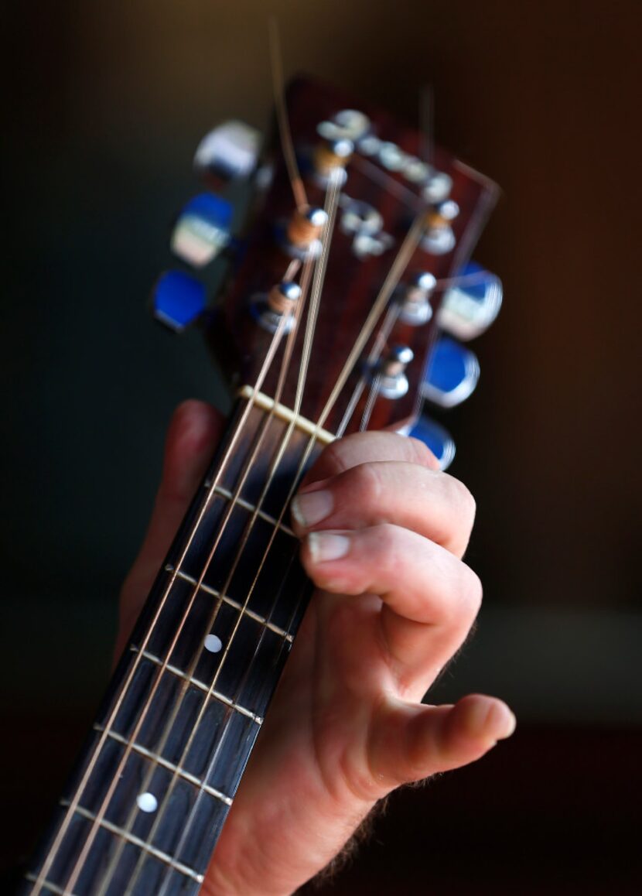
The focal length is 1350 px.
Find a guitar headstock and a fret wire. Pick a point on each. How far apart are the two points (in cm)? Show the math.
Guitar headstock: pixel (333, 259), depth ≈ 50.2 cm
Fret wire: pixel (134, 840), depth ≈ 38.8 cm
Gap in the image plane ≈ 19.3 cm
Depth gap = 50.2 - 38.8 = 11.4 cm
Straight-line distance = √(gap in the image plane² + depth gap²) = √(19.3² + 11.4²) = 22.4 cm
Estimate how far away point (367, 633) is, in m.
0.436
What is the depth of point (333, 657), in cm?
44.5
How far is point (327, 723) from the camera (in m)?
0.436
